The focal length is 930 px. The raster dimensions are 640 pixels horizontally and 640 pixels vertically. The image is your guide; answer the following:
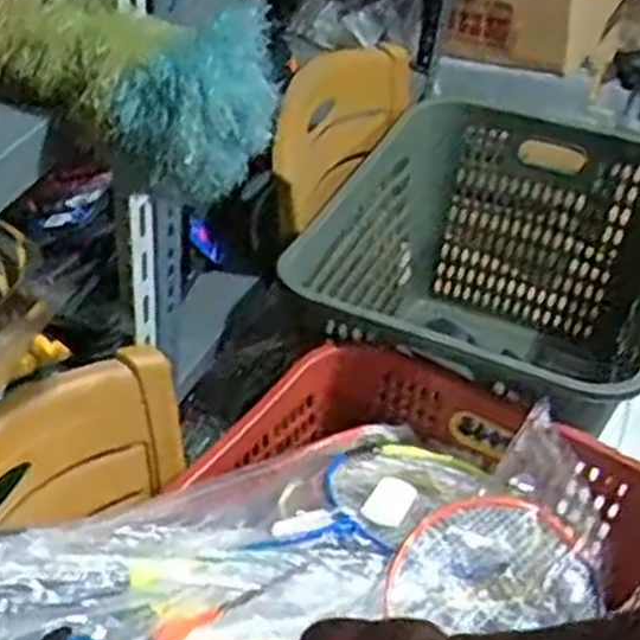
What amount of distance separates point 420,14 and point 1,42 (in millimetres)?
1400

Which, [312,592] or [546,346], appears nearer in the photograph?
[312,592]

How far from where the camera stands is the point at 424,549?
0.844 m

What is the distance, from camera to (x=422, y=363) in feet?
3.585

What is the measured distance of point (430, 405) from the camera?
1112mm

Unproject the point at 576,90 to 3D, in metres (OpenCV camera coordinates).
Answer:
(0.547, -0.491, 2.059)

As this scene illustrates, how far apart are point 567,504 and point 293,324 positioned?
1.645ft

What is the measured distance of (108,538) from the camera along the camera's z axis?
28.02 inches

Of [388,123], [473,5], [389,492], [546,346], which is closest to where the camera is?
[389,492]

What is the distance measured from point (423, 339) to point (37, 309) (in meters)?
0.416

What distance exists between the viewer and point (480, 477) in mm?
1072

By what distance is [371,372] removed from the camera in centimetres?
110.1

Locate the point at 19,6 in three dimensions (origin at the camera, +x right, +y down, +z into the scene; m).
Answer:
(-0.203, -0.212, 0.623)

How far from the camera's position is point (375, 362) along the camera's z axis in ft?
3.594

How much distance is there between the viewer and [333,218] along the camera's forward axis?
151.6 cm

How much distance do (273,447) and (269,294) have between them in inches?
13.02

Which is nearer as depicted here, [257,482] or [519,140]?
[257,482]

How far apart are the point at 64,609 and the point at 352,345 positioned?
0.535 metres

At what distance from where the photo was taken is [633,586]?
3.042ft

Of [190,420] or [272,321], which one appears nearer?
[272,321]

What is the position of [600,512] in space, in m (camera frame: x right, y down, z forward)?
(0.294, 0.203, 1.006)

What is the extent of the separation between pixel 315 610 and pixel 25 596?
0.820 ft

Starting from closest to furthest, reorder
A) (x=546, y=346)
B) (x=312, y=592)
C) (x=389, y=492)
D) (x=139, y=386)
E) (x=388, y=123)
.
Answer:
1. (x=312, y=592)
2. (x=139, y=386)
3. (x=389, y=492)
4. (x=388, y=123)
5. (x=546, y=346)
